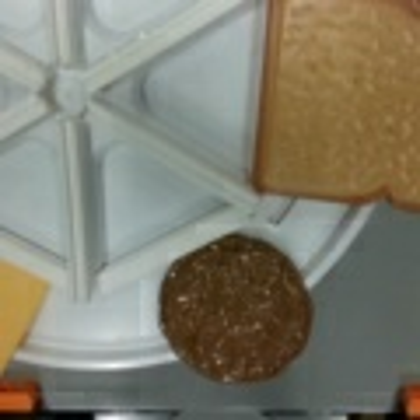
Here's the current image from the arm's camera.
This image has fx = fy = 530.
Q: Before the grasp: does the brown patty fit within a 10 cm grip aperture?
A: Yes.
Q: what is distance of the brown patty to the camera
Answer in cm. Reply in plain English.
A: In this image, the depth of the brown patty is roughly 25.1 cm.
